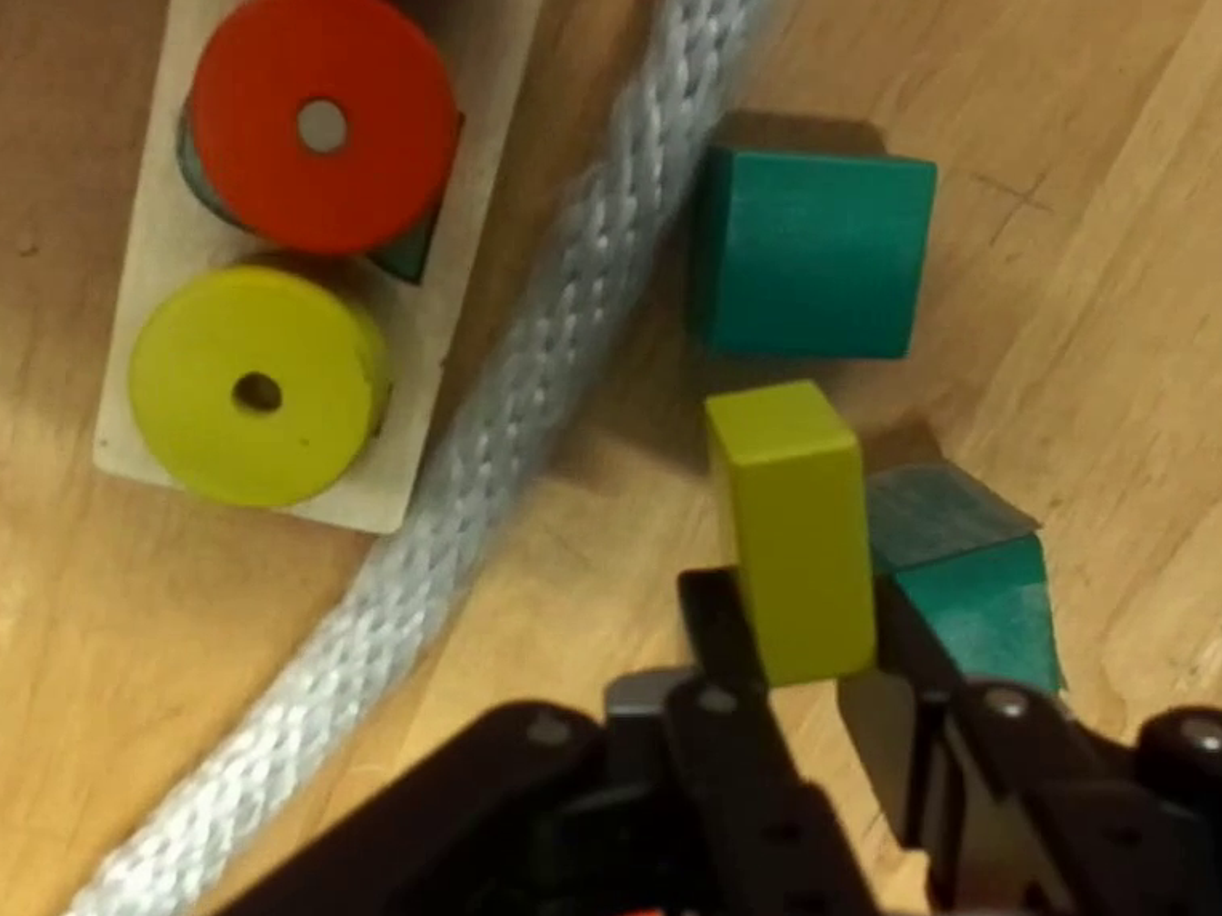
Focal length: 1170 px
Q: how big is the small yellow block seen at (788, 455) lengthwise
Answer in millimeters. A rough figure will do.
A: ~40 millimetres
Q: For my lab report, what is the width of the small yellow block seen at (788, 455)? Answer in millimeters. A rough figure will do.
A: ~17 millimetres
Q: From where this photo was taken, how far away is the small yellow block seen at (788, 455)? Answer in millimeters. A rough figure will do.
A: ~147 millimetres
Q: For my lab report, what is the width of the taller green block seen at (809, 218)? Answer in millimeters. A rough figure will do.
A: ~37 millimetres
Q: Estimate depth: the taller green block seen at (809, 218). Answer in millimeters. A rough figure will do.
A: ~186 millimetres
